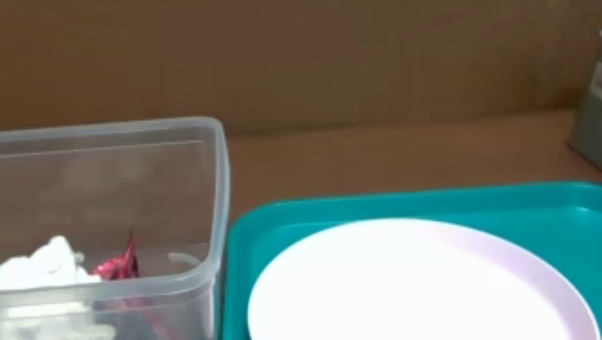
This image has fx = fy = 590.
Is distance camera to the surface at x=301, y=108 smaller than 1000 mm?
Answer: Yes.
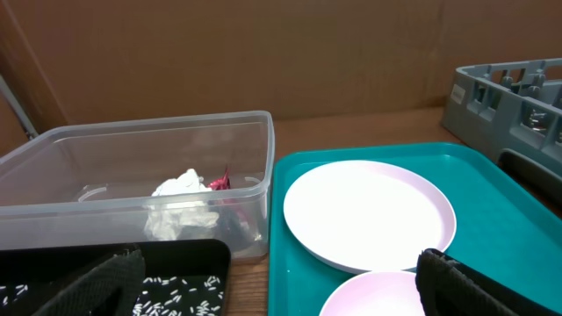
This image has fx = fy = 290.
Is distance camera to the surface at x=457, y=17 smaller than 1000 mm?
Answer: Yes.
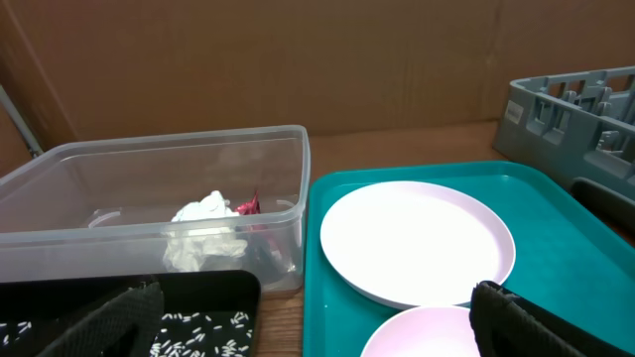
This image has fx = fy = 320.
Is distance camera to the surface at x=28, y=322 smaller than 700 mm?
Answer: Yes.
